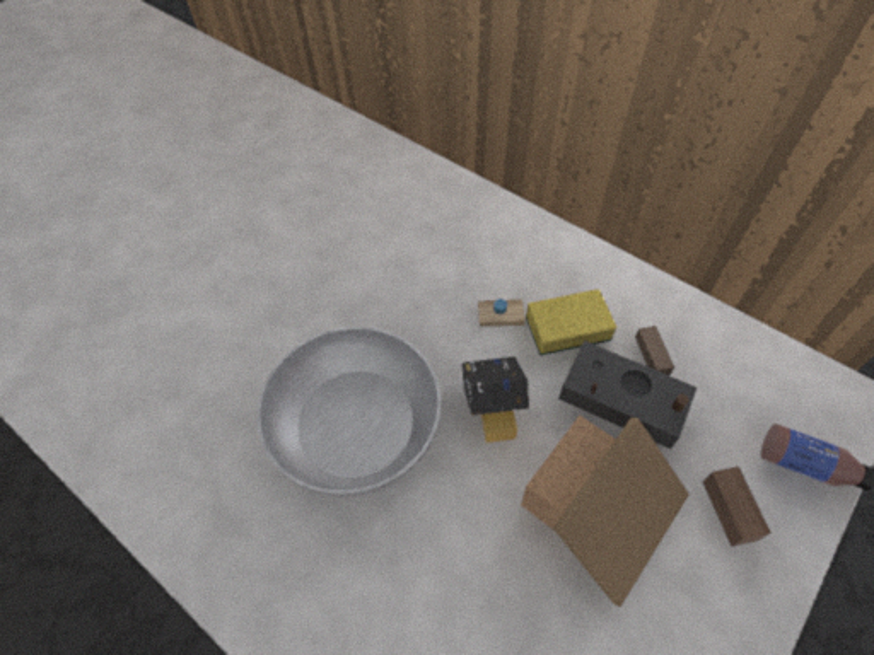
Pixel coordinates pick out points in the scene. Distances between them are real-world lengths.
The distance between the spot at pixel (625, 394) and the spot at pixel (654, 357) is 9 cm.
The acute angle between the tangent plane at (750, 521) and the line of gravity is 90°.
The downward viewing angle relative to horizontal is 57°.
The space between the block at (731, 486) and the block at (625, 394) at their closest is 5 cm.
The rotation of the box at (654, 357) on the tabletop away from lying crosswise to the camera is 80°.
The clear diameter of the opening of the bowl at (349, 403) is 23 cm.
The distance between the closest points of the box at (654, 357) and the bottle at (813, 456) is 14 cm.
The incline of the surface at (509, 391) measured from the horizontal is 52°.
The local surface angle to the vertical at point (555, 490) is 90°.
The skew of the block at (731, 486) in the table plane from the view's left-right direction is 79°.
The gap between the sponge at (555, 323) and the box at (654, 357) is 3 cm.
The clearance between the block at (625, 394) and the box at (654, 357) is 1 cm.
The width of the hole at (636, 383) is 4 cm.
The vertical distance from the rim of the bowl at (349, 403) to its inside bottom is 6 cm.
